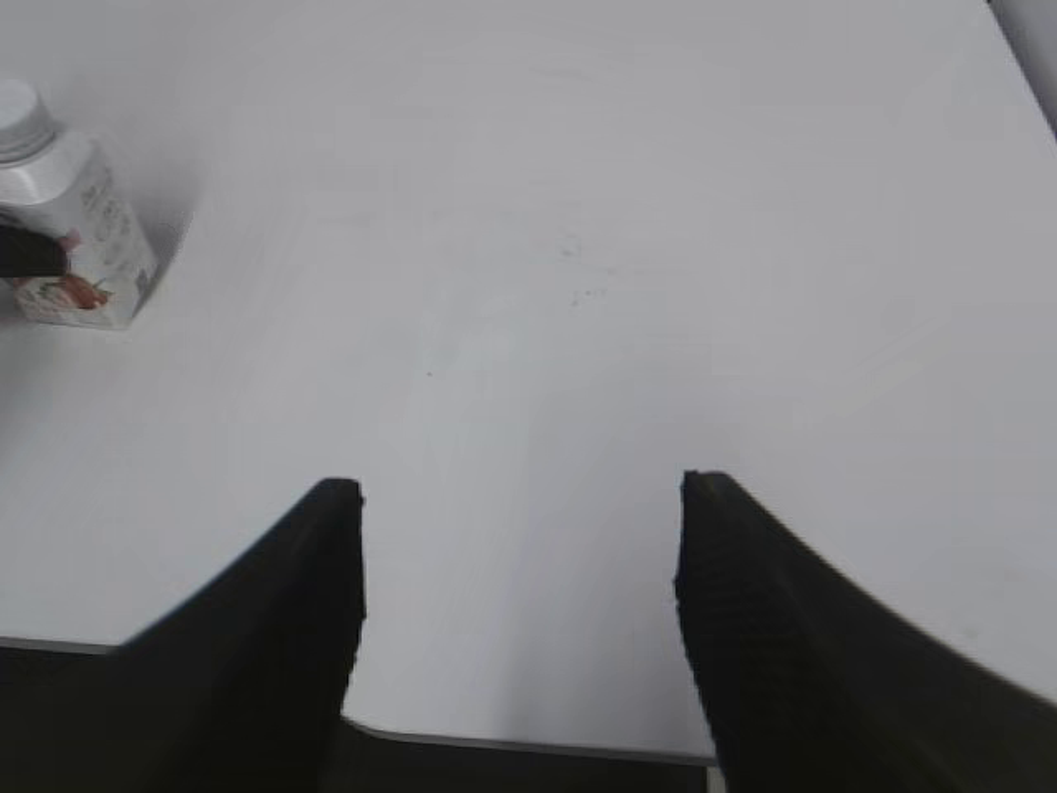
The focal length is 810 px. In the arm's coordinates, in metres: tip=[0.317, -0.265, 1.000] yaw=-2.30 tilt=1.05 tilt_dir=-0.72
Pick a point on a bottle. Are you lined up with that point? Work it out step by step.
Bottle: at (75, 232)
Spot straight below the gripper: below the picture
Gap right in the picture ≈ -0.215 m
Gap up in the picture ≈ 0.237 m
Picture right, in the arm's axes = (cos(yaw), sin(yaw)) = (cos(-2.30), sin(-2.30)) = (-0.666, -0.746)
Picture up, in the arm's axes = (-sin(yaw), cos(yaw)) = (0.746, -0.666)
Move = gap right × picture right + gap up × picture up = -0.215 × (-0.666, -0.746) + 0.237 × (0.746, -0.666) = (0.320, 0.003) m
Target = tip + move = (0.317, -0.265) + (0.320, 0.003) = (0.637, -0.262) m
Distance to move = √(0.320² + 0.003²) = 0.320 m
Lined up (within 0.02 m)? 0.320 ≥ 0.02, so no
